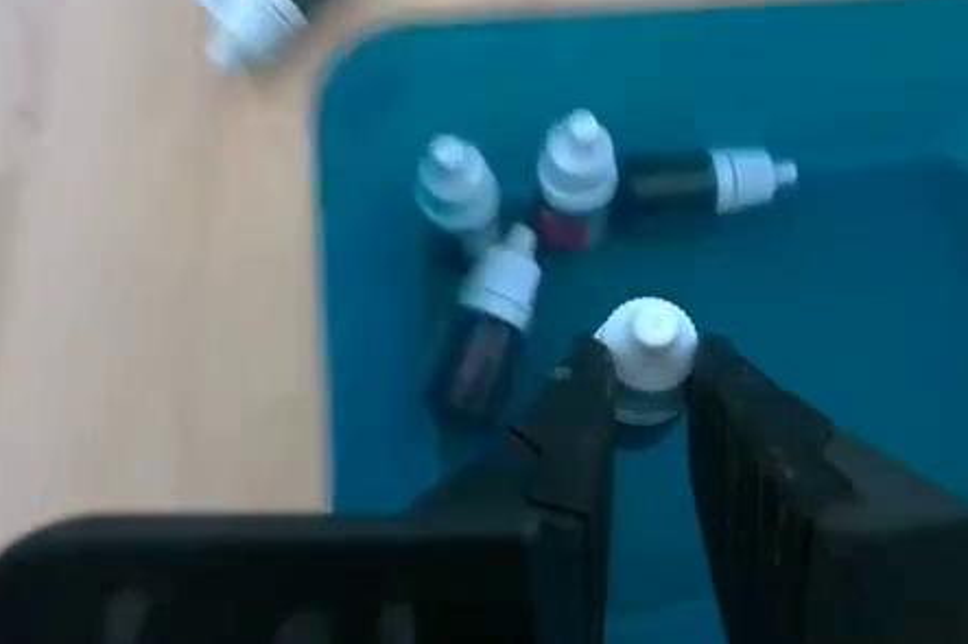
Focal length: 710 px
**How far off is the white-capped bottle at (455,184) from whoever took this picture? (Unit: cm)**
Around 14.7 centimetres

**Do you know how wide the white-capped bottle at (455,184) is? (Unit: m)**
Around 0.018 metres

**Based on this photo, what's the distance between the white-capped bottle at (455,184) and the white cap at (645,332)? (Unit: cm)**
Around 6.5 centimetres

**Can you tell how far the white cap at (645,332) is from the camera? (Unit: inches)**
Around 3.9 inches

